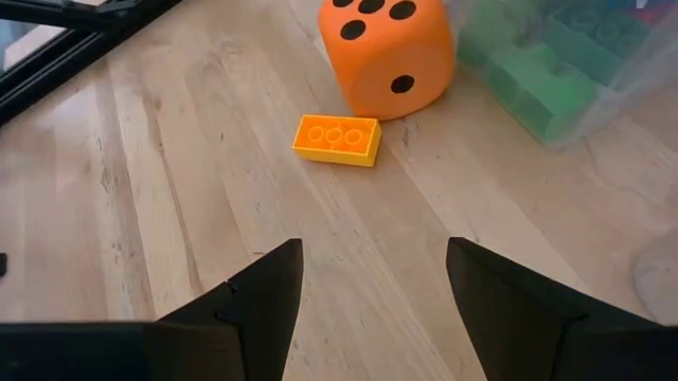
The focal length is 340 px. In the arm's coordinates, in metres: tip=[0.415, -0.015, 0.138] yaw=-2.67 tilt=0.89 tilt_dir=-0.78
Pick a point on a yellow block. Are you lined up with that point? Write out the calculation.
Yellow block: at (336, 140)
Where the gripper would land if lowered vertically: (428, 308)
Error right in the picture ≈ -0.053 m
Error up in the picture ≈ 0.123 m
Picture right, in the arm's axes = (cos(yaw), sin(yaw)) = (cos(-2.67), sin(-2.67)) = (-0.891, -0.454)
Picture up, in the arm's axes = (-sin(yaw), cos(yaw)) = (0.454, -0.891)
Move = error right * picture right + error up * picture up = -0.053 * (-0.891, -0.454) + 0.123 * (0.454, -0.891) = (0.103, -0.086) m
Goal = tip + move = (0.415, -0.015) + (0.103, -0.086) = (0.518, -0.101) m
Distance to move = sqrt(0.103^2 + (-0.086)^2) = 0.134 m
Lined up (within 0.02 m)? 0.134 >= 0.02, so no
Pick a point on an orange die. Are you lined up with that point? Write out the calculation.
Orange die: at (387, 52)
Where the gripper would land if lowered vertically: (428, 308)
Error right in the picture ≈ 0.000 m
Error up in the picture ≈ 0.146 m
Picture right, in the arm's axes = (cos(yaw), sin(yaw)) = (cos(-2.67), sin(-2.67)) = (-0.891, -0.454)
Picture up, in the arm's axes = (-sin(yaw), cos(yaw)) = (0.454, -0.891)
Move = error right * picture right + error up * picture up = 0.000 * (-0.891, -0.454) + 0.146 * (0.454, -0.891) = (0.066, -0.130) m
Goal = tip + move = (0.415, -0.015) + (0.066, -0.130) = (0.481, -0.145) m
Distance to move = sqrt(0.066^2 + (-0.130)^2) = 0.146 m
Lined up (within 0.02 m)? 0.146 >= 0.02, so no
